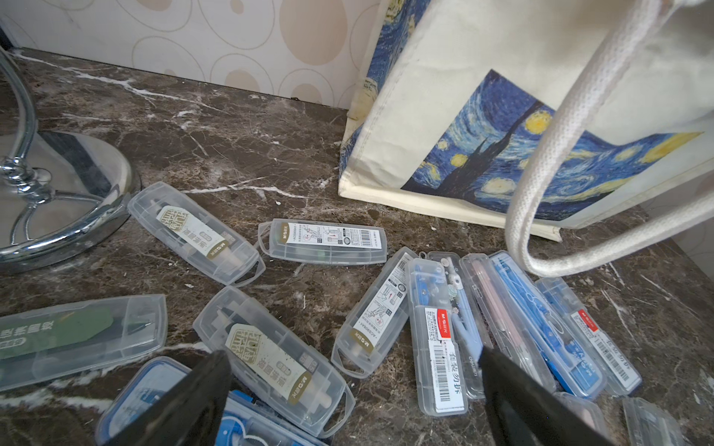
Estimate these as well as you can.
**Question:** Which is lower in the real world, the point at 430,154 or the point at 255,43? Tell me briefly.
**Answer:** It's the point at 255,43.

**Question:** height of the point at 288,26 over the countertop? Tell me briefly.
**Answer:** It's 3 inches up.

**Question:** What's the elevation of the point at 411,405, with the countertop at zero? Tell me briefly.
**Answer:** Its height is 0 inches.

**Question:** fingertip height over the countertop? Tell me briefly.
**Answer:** The tips are 5 inches up.

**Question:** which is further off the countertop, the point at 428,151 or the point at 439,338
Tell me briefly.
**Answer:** The point at 428,151 is higher.

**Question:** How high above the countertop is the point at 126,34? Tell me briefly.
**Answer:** Its height is 1 inch.

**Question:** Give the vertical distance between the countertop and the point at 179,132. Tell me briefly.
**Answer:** It's 0 inches up.

